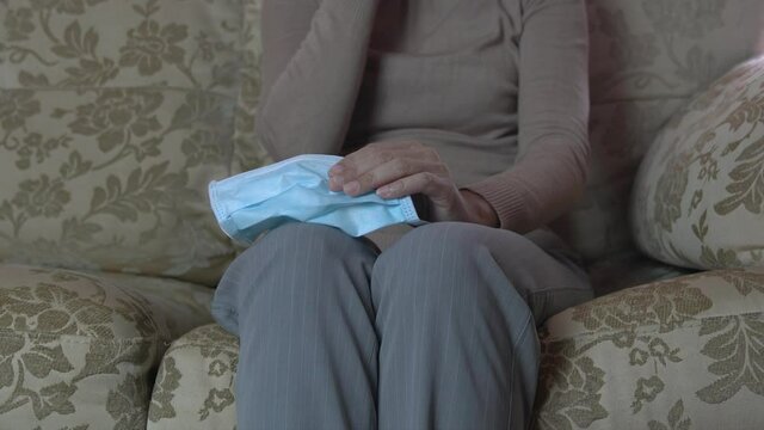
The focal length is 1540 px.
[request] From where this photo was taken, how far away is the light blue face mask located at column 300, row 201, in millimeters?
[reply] Looks like 1214 mm.
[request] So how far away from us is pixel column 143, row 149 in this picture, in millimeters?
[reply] Roughly 1696 mm from the viewpoint.
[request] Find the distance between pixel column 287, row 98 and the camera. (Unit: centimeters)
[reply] About 148.3 cm.
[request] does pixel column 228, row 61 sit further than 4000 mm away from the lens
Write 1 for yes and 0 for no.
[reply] 0
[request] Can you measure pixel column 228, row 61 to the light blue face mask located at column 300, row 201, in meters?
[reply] Roughly 0.582 m.
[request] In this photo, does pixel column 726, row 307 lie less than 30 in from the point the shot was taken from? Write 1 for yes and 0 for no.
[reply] 0
